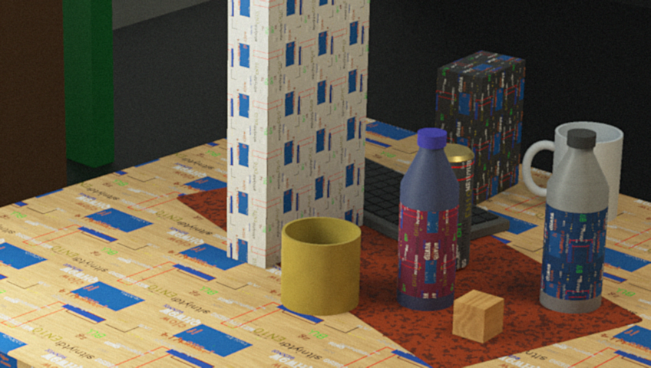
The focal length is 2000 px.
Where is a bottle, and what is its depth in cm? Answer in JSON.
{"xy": [575, 229], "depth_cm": 205.7}
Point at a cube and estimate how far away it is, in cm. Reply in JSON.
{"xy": [478, 316], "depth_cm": 200.8}
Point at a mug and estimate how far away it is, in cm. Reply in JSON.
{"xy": [320, 266], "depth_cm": 205.0}
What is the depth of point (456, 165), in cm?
214.2
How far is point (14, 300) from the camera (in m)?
2.089
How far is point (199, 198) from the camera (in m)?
2.388
